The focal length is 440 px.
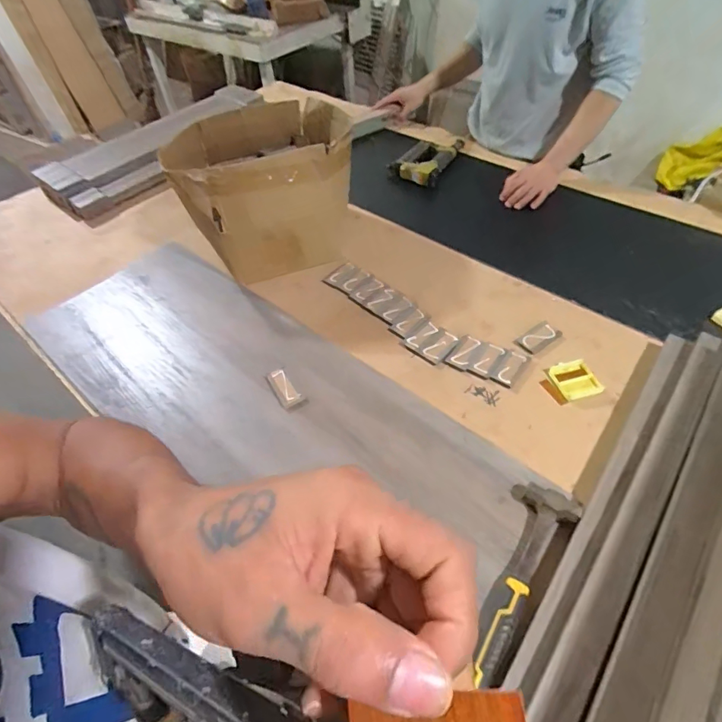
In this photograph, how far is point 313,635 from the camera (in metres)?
0.12

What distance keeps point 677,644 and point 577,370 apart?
0.42 m

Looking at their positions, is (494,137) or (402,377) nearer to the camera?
(402,377)

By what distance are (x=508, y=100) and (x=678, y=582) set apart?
1136 mm

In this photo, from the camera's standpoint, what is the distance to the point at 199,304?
91.1cm

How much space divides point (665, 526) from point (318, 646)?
56.0 centimetres

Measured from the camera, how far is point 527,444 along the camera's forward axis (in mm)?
687

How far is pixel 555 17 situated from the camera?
3.172ft

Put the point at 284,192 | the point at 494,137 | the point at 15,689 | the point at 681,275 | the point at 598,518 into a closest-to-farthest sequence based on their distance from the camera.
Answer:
the point at 15,689, the point at 598,518, the point at 284,192, the point at 681,275, the point at 494,137

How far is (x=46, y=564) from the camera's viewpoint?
11.76 inches

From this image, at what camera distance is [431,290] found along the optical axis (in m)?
0.92

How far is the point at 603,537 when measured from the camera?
1.788 feet

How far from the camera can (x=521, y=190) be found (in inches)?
42.61

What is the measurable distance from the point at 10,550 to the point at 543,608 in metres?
0.52

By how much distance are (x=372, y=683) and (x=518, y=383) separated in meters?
0.69

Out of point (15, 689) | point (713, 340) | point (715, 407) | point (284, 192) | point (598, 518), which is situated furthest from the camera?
point (284, 192)

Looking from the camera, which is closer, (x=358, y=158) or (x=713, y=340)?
(x=713, y=340)

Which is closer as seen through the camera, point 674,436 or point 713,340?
point 674,436

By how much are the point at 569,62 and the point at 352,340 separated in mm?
853

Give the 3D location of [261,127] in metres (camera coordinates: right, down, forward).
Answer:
(-0.222, -0.518, 0.984)

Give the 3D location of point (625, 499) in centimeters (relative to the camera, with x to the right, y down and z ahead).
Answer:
(34.0, 17.9, 57.1)

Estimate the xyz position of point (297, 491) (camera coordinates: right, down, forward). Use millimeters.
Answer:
(-23, 46, 155)

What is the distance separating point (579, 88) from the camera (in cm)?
109.1
